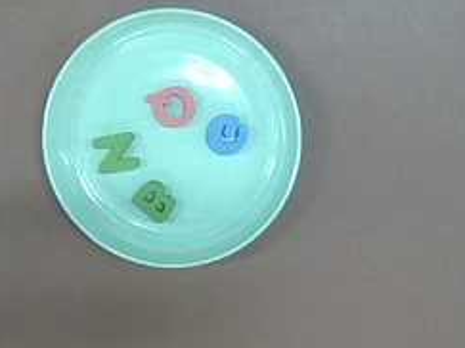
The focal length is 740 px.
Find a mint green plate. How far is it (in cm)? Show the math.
Location: (173, 125)
Opposite edges: (43, 137), (301, 137)
Size in the image = 301 - 43 = 258 px
Physical size: about 19.8 cm
Distance = focal length * physical size / size in the image = 740 * 19.8 / 258 = 56.8 cm
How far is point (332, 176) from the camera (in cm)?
59.1
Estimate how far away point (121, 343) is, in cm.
61.8
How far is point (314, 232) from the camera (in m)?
0.598
